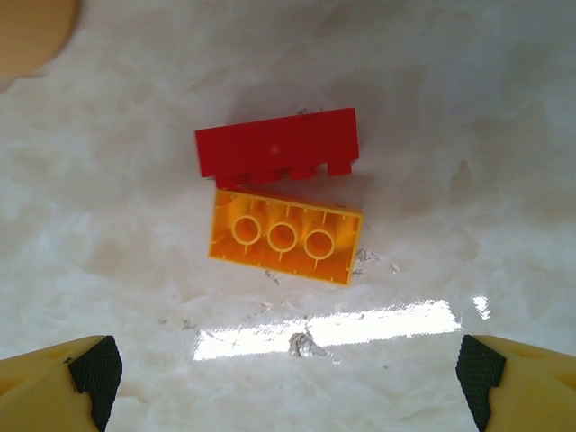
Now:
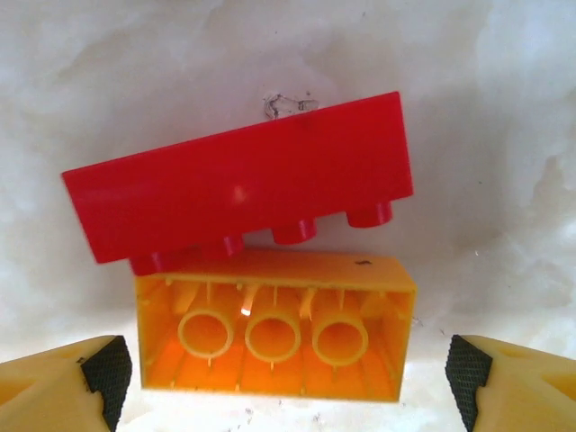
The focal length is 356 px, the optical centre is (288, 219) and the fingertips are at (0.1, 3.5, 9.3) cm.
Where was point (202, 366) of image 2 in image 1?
[242, 250]
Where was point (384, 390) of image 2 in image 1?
[341, 276]
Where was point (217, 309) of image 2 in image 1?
[255, 216]
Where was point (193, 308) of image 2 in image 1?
[243, 214]
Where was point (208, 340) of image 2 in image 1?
[247, 234]
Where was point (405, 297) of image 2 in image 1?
[356, 221]
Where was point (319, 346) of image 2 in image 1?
[307, 245]
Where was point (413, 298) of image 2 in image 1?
[360, 222]
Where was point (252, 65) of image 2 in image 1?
[292, 91]
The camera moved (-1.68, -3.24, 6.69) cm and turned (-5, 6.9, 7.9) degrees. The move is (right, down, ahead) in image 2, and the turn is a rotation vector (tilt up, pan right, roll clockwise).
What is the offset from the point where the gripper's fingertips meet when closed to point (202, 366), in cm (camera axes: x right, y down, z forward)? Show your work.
Match in image 1: (242, 250)
Lens distortion: small
Without the rotation = (242, 250) rotated by (5, -6.9, -7.9) degrees = (201, 228)
Parallax in y = 228 - 366 = -138 px
Pixels from centre = 228 - 219 = 9 px
Depth = (focal length × move down - pixels from centre × move ahead) / parallax = (356 × (-3.24) - 9 × 6.69) / (-138) = (-1153.44 - 60.21) / (-138) = -1213.65 / (-138) = 8.8 cm
Right of the camera = (x - centre x) × depth / focal length = (202 - 288) × 8.8 / 356 = -2.1 cm
Down from the camera = (y - centre y) × depth / focal length = (366 - 219) × 8.8 / 356 = 3.6 cm
From the fingertips = (right, down, depth) - fingertips = (-2.1, 3.6, 8.8) - (0.1, 3.5, 9.3) = (-2.2, 0.1, -0.5) cm
Between the fingers? maybe
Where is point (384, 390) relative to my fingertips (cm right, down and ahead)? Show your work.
Match in image 1: (341, 276)
Lens distortion: small
Without the rotation = (341, 276) rotated by (5, -6.9, -7.9) degrees = (303, 239)
Parallax in y = 239 - 390 = -151 px
Pixels from centre = 239 - 219 = 20 px
Depth = (focal length × move down - pixels from centre × move ahead) / parallax = (356 × (-3.24) - 20 × 6.69) / (-151) = (-1153.44 - 133.8) / (-151) = -1287.24 / (-151) = 8.5 cm
Right of the camera = (x - centre x) × depth / focal length = (384 - 288) × 8.5 / 356 = 2.3 cm
Down from the camera = (y - centre y) × depth / focal length = (390 - 219) × 8.5 / 356 = 4.1 cm
From the fingertips = (right, down, depth) - fingertips = (2.3, 4.1, 8.5) - (0.1, 3.5, 9.3) = (2.2, 0.6, -0.8) cm
Between the fingers? maybe
